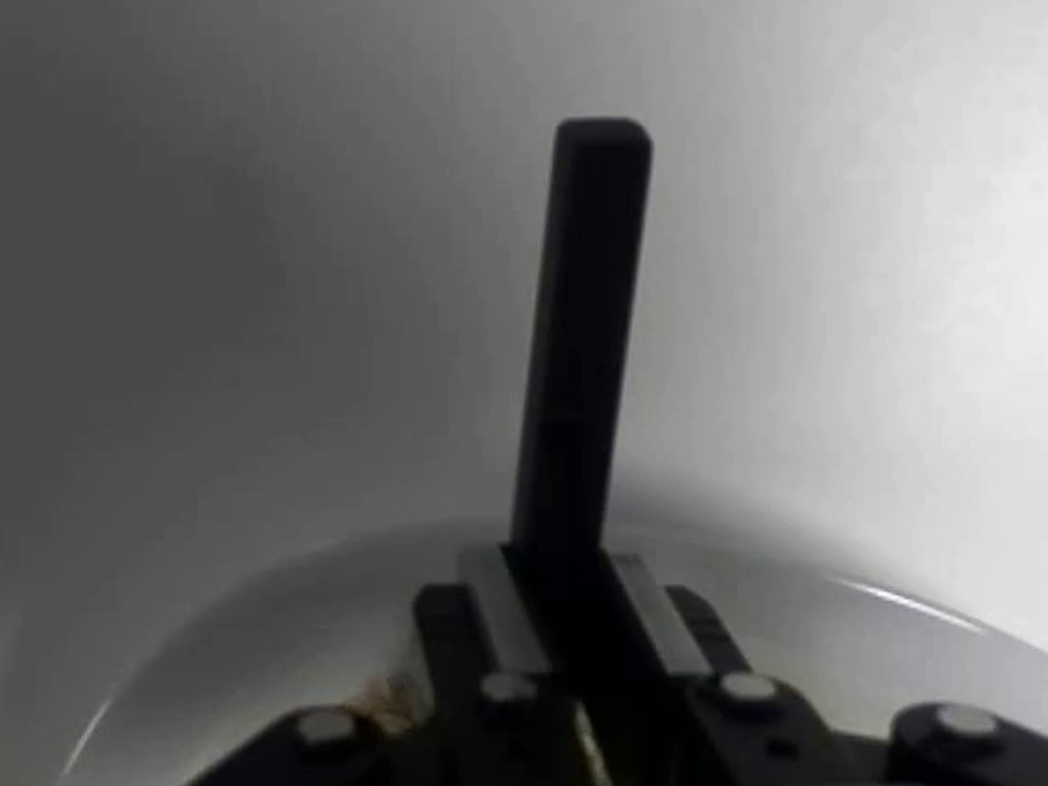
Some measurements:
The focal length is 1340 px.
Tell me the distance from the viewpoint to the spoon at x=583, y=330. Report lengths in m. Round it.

0.16 m

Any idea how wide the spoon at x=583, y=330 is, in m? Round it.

0.01 m

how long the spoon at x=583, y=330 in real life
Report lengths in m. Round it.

0.05 m

